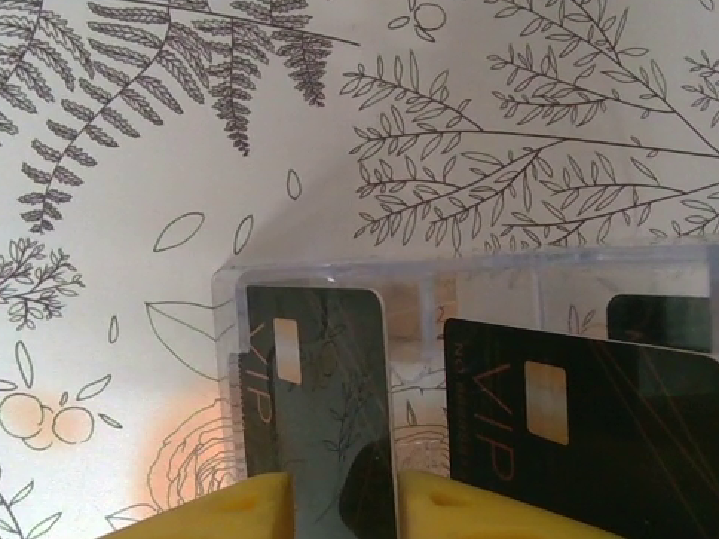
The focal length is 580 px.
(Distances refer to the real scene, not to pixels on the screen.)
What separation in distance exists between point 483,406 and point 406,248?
4.5cm

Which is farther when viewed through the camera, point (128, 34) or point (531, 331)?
point (128, 34)

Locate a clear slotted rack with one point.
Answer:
[480, 279]

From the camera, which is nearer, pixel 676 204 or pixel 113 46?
pixel 113 46

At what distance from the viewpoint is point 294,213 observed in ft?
0.415

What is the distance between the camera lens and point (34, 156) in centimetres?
11.6

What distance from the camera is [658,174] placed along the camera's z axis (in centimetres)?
14.3

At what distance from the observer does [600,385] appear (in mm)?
80

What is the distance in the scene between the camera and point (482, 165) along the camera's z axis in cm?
13.5

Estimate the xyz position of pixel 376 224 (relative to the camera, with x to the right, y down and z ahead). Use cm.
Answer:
(0.4, -1.0, 13.0)

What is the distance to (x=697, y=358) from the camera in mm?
70

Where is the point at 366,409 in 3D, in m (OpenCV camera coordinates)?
(0.001, 0.022, 0.091)

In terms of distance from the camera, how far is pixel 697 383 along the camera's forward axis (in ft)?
0.228

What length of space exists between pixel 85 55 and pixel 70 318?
0.179 ft

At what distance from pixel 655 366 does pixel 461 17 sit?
9.2 cm

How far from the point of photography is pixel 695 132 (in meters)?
0.145

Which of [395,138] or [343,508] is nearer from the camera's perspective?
[343,508]

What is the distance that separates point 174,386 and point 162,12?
7.9 cm
